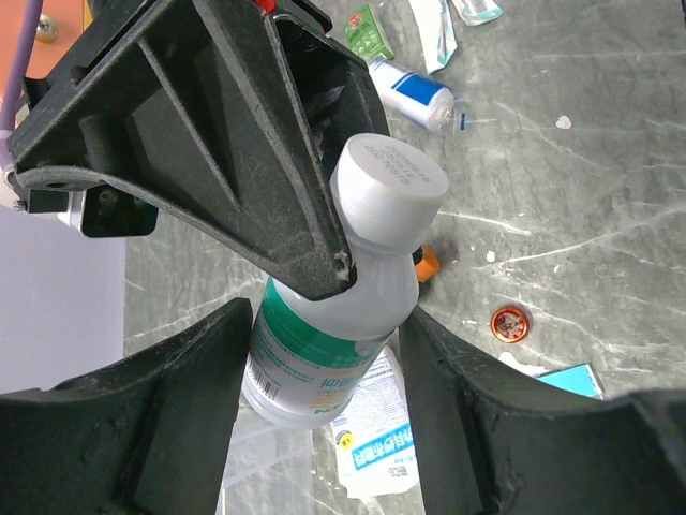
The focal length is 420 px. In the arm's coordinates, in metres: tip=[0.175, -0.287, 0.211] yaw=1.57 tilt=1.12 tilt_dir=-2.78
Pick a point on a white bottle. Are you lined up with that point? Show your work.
White bottle: pixel (313, 349)
Spot straight below the gripper: (345, 313)
Error right in the picture ≈ 0.010 m (as if seen from straight overhead; perspective puts the point's pixel left of the landing spot)
Error up in the picture ≈ -0.010 m
Picture right, in the arm's axes = (cos(yaw), sin(yaw)) = (cos(1.57), sin(1.57)) = (0.001, 1.000)
Picture up, in the arm's axes = (-sin(yaw), cos(yaw)) = (-1.000, 0.001)
Move = error right × picture right + error up × picture up = 0.010 × (0.001, 1.000) + (-0.010) × (-1.000, 0.001) = (0.010, 0.010) m
Goal = tip + move = (0.175, -0.287) + (0.010, 0.010) = (0.185, -0.277) m
Distance to move = √(0.010² + 0.010²) = 0.014 m
Lined up (within 0.02 m)? 0.014 < 0.02, so yes
